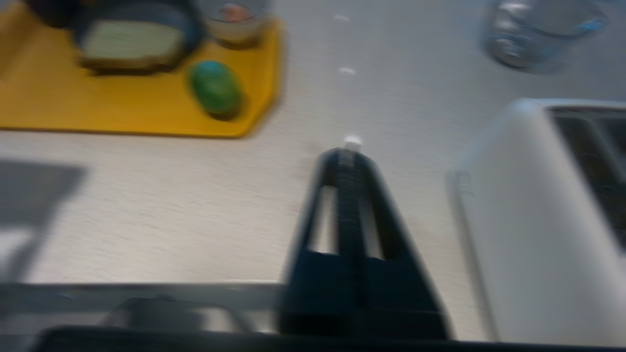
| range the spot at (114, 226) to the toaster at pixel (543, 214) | 0.416 m. |
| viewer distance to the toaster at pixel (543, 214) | 0.247 m. |
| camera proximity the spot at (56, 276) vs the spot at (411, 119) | The spot at (56, 276). |
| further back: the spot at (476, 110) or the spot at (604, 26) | The spot at (604, 26). |
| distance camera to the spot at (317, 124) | 0.433 m. |
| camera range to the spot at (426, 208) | 0.377 m. |
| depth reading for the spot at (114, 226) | 0.351 m. |
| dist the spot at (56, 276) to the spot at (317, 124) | 0.338 m. |
